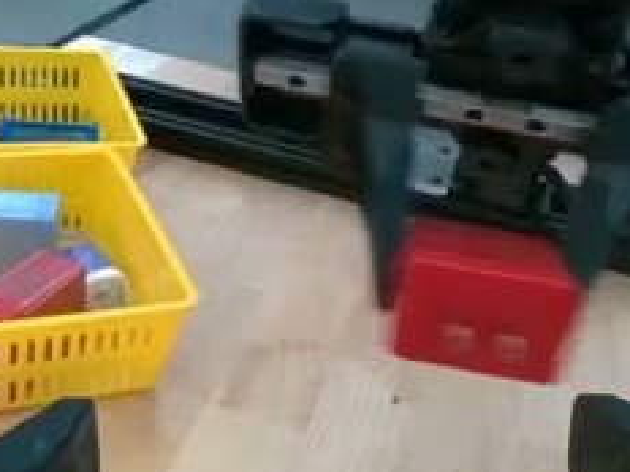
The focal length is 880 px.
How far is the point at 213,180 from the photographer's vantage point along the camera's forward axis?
588mm

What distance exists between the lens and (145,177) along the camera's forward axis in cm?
57.6

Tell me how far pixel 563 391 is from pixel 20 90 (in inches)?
15.43

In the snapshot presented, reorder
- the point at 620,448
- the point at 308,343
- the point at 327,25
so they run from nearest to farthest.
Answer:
the point at 620,448
the point at 327,25
the point at 308,343

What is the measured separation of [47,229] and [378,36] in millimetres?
221

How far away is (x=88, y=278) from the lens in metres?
0.400

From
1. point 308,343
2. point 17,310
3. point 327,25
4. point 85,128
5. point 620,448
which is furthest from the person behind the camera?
point 85,128

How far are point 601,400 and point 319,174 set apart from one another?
1.633 ft

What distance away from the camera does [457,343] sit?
8.89 inches

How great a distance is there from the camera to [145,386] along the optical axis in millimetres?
395

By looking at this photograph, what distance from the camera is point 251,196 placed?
577 millimetres

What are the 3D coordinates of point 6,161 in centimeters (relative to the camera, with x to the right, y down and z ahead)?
(-16.0, -3.9, 44.6)

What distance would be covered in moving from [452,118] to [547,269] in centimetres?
8.1

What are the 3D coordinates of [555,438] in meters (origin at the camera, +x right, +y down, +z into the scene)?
(0.113, 0.096, 0.421)

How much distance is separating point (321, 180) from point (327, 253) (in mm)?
80

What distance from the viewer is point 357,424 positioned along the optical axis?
0.404 metres

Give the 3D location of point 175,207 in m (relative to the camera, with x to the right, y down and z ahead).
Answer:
(-0.089, -0.018, 0.550)

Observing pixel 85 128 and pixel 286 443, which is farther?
pixel 85 128

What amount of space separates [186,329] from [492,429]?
15.7 cm

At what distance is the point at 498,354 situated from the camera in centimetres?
22.6

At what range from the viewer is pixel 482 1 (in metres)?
0.278

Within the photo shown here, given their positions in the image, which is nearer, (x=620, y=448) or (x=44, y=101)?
(x=620, y=448)

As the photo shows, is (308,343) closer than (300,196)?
Yes
